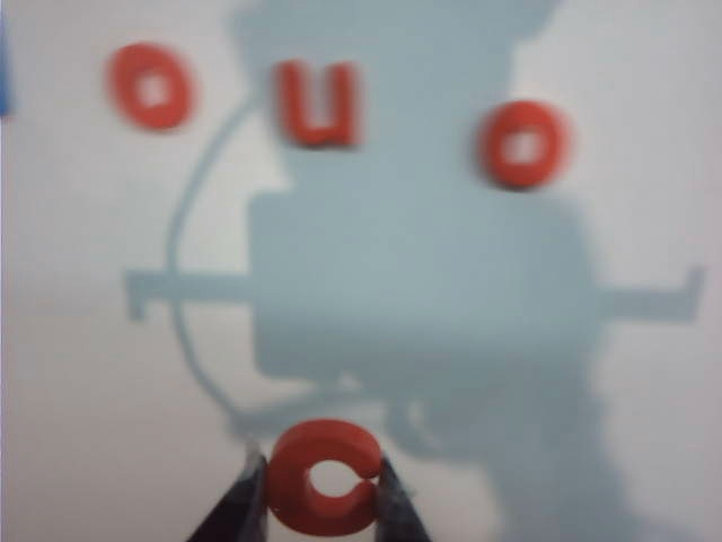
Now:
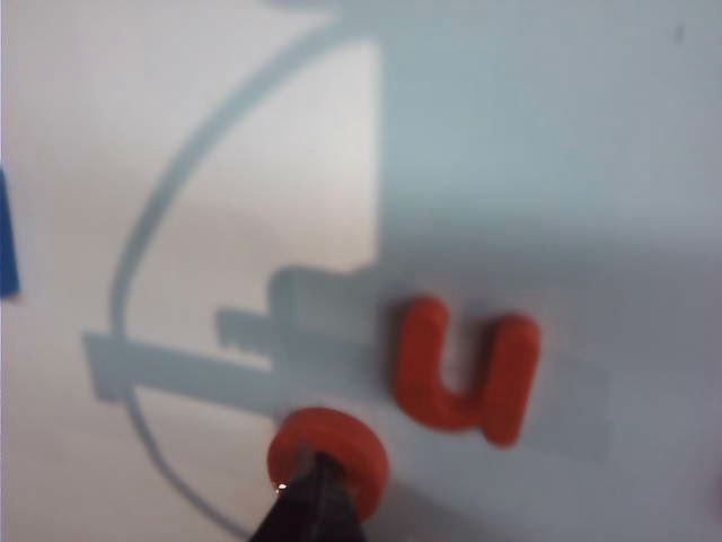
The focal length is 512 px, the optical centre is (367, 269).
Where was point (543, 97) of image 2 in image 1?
out of view
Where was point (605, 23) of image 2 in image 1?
out of view
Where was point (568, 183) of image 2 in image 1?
out of view
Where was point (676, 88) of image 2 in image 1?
out of view
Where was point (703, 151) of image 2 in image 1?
out of view
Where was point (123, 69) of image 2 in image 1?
out of view
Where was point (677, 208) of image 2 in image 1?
out of view
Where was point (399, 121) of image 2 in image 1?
out of view
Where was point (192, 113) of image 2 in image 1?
out of view
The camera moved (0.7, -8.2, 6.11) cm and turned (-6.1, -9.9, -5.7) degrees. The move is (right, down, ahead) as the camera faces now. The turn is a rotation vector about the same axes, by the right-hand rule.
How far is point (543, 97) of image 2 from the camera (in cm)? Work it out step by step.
Match in image 1: out of view, so can't triangulate
Estimated depth ≈ 6.8 cm
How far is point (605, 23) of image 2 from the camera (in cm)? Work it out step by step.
Match in image 1: out of view, so can't triangulate
Estimated depth ≈ 6.3 cm
